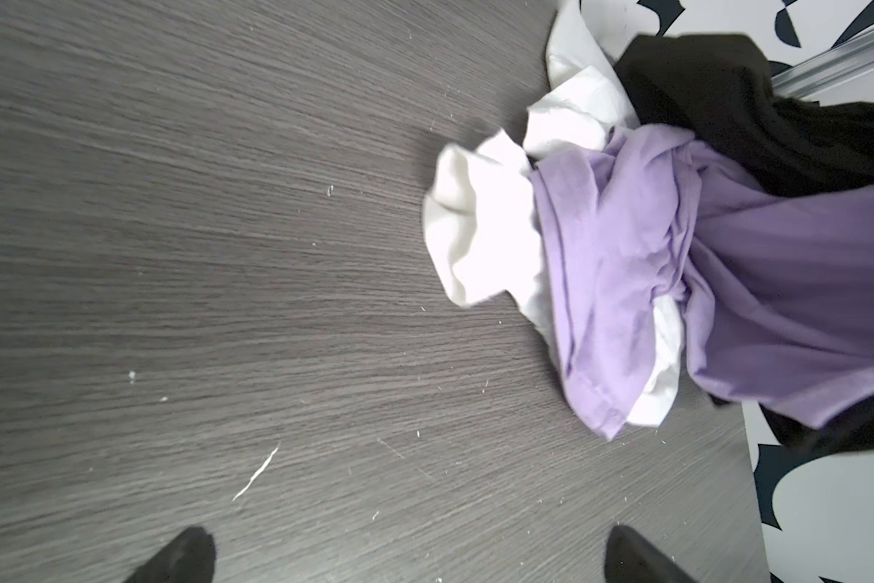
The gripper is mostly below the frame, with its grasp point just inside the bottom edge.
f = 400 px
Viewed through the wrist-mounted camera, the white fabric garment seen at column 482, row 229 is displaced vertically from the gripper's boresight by 3.1cm up.
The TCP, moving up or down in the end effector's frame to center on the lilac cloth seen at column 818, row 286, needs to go 2.7cm down.
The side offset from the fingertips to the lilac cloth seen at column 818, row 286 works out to 32.5cm right.
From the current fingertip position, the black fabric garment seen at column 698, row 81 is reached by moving 23.9cm right, 10.6cm up and 29.9cm forward.
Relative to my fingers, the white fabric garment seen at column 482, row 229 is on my right.
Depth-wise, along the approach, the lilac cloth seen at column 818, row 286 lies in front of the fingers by 22.2cm.
